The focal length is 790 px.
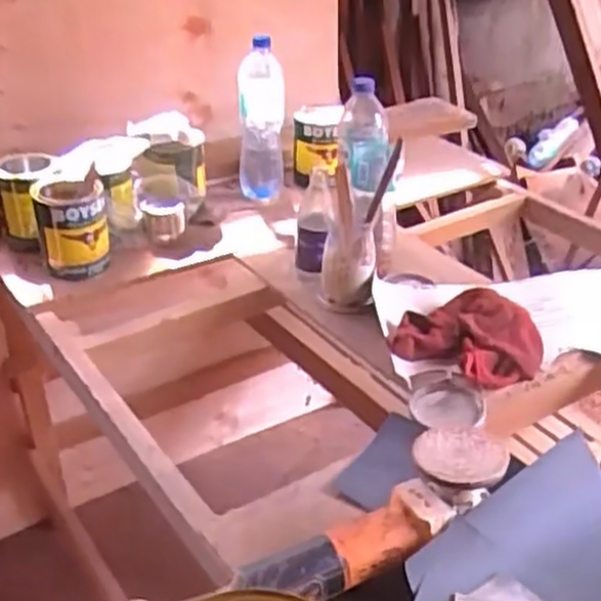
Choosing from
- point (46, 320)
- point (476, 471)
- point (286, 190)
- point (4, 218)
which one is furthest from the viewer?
point (286, 190)

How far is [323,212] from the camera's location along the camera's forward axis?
3.928 feet

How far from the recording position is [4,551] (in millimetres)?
1728

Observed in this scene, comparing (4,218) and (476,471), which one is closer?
(476,471)

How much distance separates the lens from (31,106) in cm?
140.3

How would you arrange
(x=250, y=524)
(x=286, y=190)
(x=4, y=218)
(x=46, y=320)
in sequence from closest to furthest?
(x=250, y=524)
(x=46, y=320)
(x=4, y=218)
(x=286, y=190)

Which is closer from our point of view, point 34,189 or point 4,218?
point 34,189

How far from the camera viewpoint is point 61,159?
1210mm

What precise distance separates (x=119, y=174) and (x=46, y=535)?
92.8 cm

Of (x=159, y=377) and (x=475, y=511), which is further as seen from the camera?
(x=159, y=377)

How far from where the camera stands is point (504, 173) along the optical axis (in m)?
1.609

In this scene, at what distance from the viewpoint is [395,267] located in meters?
1.268

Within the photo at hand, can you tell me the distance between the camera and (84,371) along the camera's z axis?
102.9cm

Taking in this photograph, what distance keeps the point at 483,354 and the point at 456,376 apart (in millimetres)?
46

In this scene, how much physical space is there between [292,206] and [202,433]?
75.8cm

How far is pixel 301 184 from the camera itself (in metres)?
1.445

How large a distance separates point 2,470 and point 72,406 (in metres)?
0.200

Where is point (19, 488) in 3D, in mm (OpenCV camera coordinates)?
(-619, 415, 1696)

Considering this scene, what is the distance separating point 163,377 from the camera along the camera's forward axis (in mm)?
1751

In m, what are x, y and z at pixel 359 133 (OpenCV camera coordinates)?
(0.092, -0.258, 1.258)

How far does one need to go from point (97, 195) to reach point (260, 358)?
2.755 feet

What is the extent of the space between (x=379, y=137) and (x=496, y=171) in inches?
18.30

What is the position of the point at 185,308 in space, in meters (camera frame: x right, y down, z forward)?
(-0.171, 0.013, 1.170)
